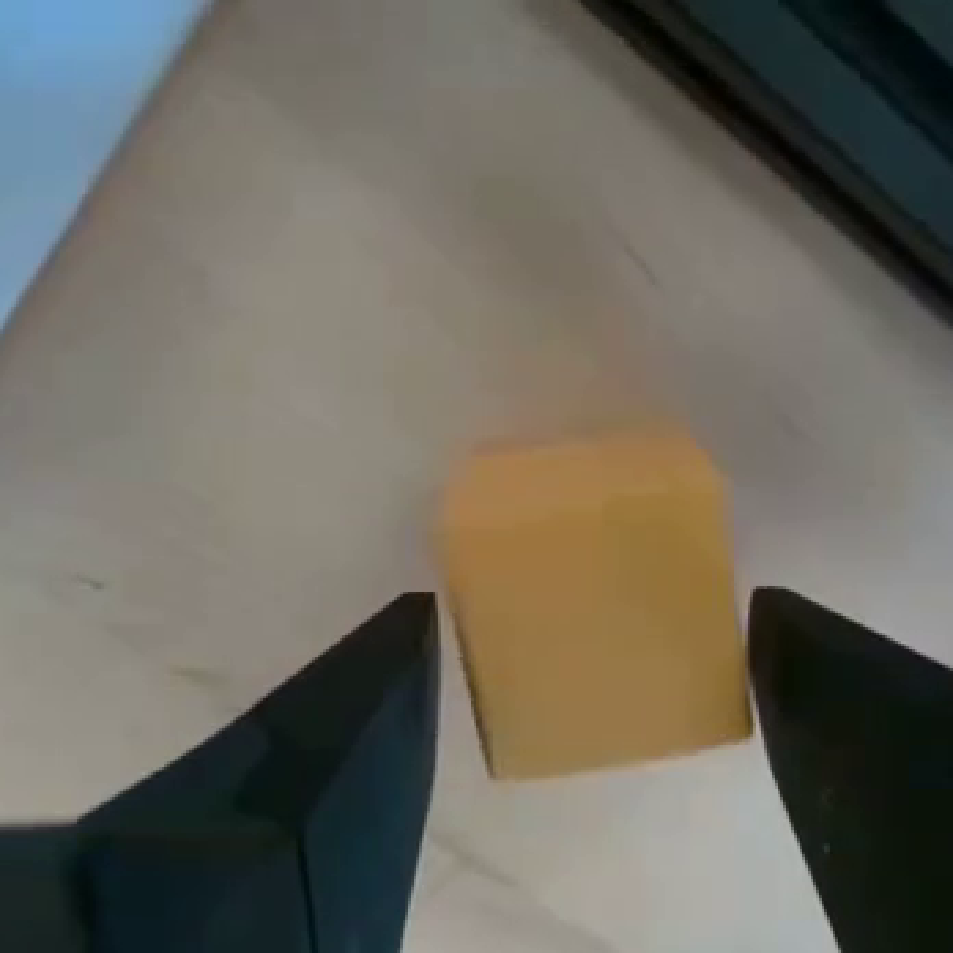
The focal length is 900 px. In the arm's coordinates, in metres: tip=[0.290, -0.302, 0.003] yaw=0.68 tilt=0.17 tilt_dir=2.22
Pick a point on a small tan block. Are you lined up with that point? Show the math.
Small tan block: pixel (595, 595)
Where the gripper would land: (597, 645)
Error right in the image ~ -0.001 m
Error up in the image ~ 0.010 m
Image right, in the arm's axes = (cos(yaw), sin(yaw)) = (cos(0.68), sin(0.68)) = (0.778, 0.629)
Image up, in the arm's axes = (-sin(yaw), cos(yaw)) = (-0.629, 0.778)
Move = error right * image right + error up * image up = -0.001 * (0.778, 0.629) + 0.010 * (-0.629, 0.778) = (-0.007, 0.007) m
New position = tip + move = (0.290, -0.302) + (-0.007, 0.007) = (0.283, -0.295) m
Length of the move = sqrt((-0.007)**2 + 0.007**2) = 0.010 m
Lined up (within 0.02 m)? 0.010 < 0.02, so yes
